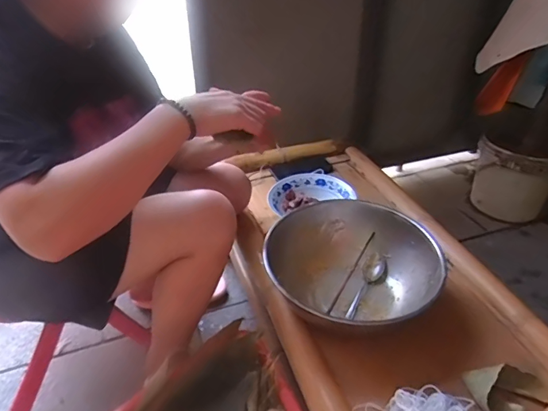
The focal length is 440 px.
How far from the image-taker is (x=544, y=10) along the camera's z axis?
3.693 feet

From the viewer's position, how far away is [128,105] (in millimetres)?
784

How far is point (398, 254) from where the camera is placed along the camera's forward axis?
2.836 ft

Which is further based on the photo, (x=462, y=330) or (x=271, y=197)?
(x=271, y=197)

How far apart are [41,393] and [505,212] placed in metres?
1.492

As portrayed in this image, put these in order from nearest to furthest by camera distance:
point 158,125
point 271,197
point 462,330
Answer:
point 158,125
point 462,330
point 271,197

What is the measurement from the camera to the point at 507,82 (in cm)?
132.2

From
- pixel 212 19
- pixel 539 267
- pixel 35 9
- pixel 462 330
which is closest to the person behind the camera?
pixel 35 9

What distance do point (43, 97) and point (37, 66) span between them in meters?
0.046

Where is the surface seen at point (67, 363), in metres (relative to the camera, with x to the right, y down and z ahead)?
(-0.496, 0.379, 1.047)

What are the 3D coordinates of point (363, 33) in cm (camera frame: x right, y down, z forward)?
(34.4, -66.0, 166.6)

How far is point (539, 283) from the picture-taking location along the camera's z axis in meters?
1.303

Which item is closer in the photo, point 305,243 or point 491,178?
point 305,243

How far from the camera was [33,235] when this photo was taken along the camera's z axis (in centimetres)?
49.0

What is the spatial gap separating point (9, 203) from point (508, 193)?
4.793ft

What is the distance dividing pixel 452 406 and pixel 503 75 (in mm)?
1053

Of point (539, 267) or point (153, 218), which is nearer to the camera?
point (153, 218)

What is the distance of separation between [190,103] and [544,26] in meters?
1.065

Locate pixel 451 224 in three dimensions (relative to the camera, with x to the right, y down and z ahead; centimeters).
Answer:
(66.1, 7.2, 162.6)

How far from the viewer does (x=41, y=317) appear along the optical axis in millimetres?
845

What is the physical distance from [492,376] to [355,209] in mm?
370

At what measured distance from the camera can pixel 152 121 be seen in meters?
0.542

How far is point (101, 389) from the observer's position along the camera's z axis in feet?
3.282
